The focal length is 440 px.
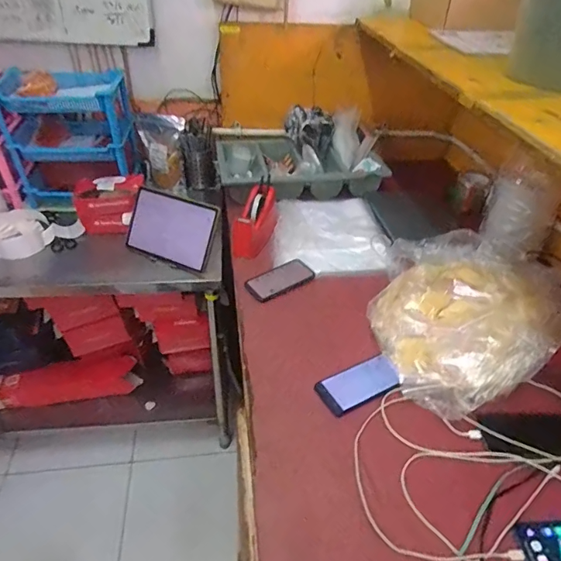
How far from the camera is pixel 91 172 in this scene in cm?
136.1

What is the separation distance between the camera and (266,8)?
1260 mm

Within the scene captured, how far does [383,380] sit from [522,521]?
0.28 meters

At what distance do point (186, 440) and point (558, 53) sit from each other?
1418mm

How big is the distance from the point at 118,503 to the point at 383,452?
1142mm

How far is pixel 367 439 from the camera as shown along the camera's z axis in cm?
71.1

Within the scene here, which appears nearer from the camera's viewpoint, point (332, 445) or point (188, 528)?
point (332, 445)

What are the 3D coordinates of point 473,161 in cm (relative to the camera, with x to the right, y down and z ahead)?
(64.0, -39.4, 145.6)

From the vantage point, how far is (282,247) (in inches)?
43.34

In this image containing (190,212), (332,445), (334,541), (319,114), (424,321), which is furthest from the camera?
(319,114)

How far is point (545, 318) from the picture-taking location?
0.79 m

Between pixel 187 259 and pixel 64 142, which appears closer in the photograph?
pixel 187 259

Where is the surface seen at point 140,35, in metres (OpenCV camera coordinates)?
(-0.392, -0.687, 1.233)

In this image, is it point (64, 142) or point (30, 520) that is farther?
point (30, 520)

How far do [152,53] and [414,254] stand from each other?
3.318 ft

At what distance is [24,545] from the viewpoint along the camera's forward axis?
1410 millimetres

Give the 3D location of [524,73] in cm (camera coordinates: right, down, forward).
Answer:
(46.2, -39.0, 83.1)

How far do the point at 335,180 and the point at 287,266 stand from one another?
15.63 inches

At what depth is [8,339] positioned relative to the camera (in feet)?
4.48

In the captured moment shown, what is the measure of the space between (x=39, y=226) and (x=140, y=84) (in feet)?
1.69

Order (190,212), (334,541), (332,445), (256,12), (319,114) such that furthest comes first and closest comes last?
(319,114)
(256,12)
(190,212)
(332,445)
(334,541)

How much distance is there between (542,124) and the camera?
0.66m

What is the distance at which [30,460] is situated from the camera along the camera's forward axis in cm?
149.4
